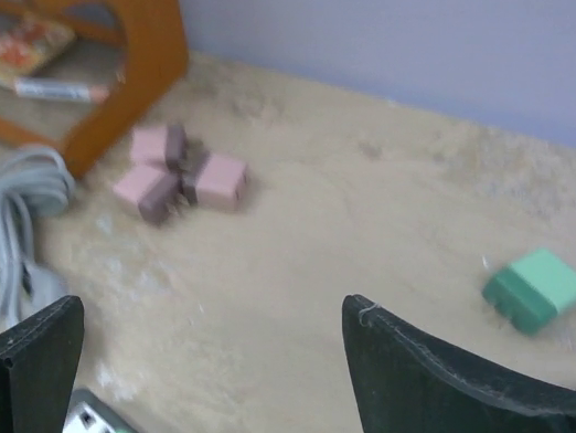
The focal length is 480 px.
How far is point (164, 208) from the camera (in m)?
0.39
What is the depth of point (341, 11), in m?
0.41
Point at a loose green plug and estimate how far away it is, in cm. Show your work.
Location: (535, 288)
Opposite edges: (501, 313), (566, 266)
Apparent size = sqrt((566 - 501)^2 + (313 - 266)^2) = 80 px
True size ≈ 4.9 cm
Depth = focal length * true size / apparent size = 480 * 4.9 / 80 = 29.4 cm
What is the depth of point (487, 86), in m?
0.39
